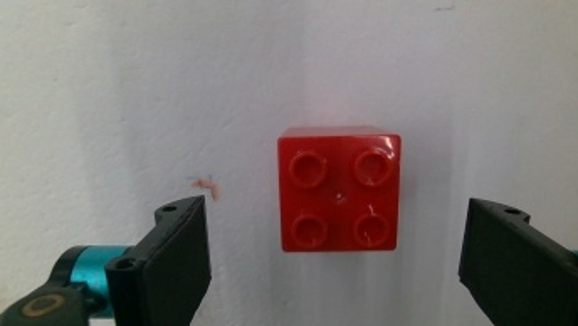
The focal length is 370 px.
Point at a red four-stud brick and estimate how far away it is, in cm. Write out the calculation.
Pixel: (340, 190)
Opposite edges: (279, 192), (399, 192)
Apparent span = 399 - 279 = 120 px
True span ≈ 3.1 cm
Depth = focal length * true span / apparent span = 370 * 3.1 / 120 = 9.6 cm
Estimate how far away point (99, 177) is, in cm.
13.8
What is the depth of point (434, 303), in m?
0.145
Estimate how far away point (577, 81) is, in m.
0.123
